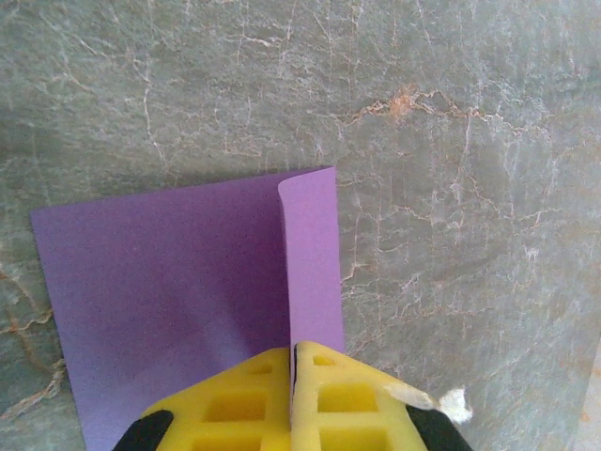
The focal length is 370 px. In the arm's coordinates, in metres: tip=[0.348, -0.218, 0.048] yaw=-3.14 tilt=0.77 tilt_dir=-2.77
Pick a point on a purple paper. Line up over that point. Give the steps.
Purple paper: pixel (167, 282)
Where the gripper would land: (232, 321)
Offset right in the picture ≈ -0.019 m
Offset up in the picture ≈ 0.018 m
Picture right, in the arm's axes = (cos(yaw), sin(yaw)) = (cos(-3.14), sin(-3.14)) = (-1.000, -0.002)
Picture up, in the arm's axes = (-sin(yaw), cos(yaw)) = (0.002, -1.000)
Move = offset right × picture right + offset up × picture up = -0.019 × (-1.000, -0.002) + 0.018 × (0.002, -1.000) = (0.019, -0.018) m
New position = tip + move = (0.348, -0.218) + (0.019, -0.018) = (0.367, -0.236) m
Length of the move = √(0.019² + (-0.018)²) = 0.026 m
Lined up to begin with (within 0.02 m)? 0.026 ≥ 0.02, so no
